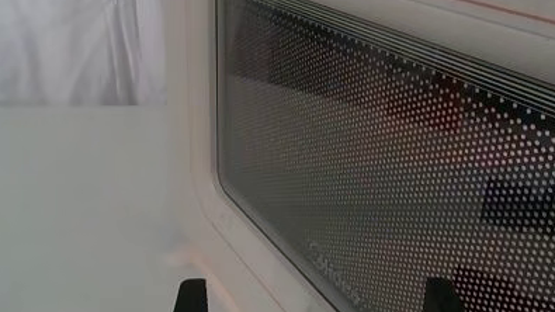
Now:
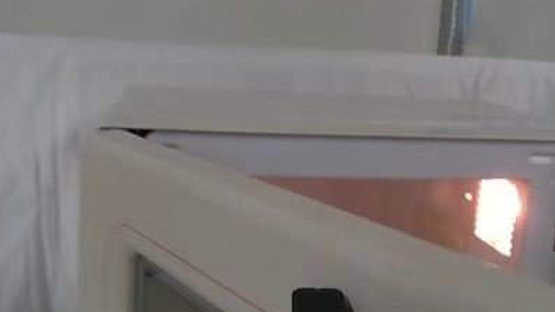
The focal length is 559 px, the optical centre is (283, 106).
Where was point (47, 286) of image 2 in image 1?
[130, 79]
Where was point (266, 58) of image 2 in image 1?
out of view
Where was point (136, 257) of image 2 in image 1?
out of view
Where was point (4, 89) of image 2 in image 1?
out of view
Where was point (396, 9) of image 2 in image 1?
out of view
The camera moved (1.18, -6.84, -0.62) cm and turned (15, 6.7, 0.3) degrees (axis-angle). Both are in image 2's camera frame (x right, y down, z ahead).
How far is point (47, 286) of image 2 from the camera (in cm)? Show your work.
Same point in image 1: (130, 79)
Lens distortion: small
With the camera's turn undone = (130, 79) rotated by (-15, -6.7, -0.3) degrees = (53, 230)
Shift in y = 230 − 286 = -56 px
Pixels from centre = 230 − 106 = 124 px
Depth = (focal length × move down − pixels from centre × move ahead) / shift = (559 × (-6.84) − 124 × (-0.62)) / (-56) = (-3823.56 − (-76.88)) / (-56) = -3746.68 / (-56) = 66.9 cm
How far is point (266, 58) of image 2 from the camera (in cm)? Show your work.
Same point in image 1: out of view, so can't triangulate
Depth ≈ 68.0 cm
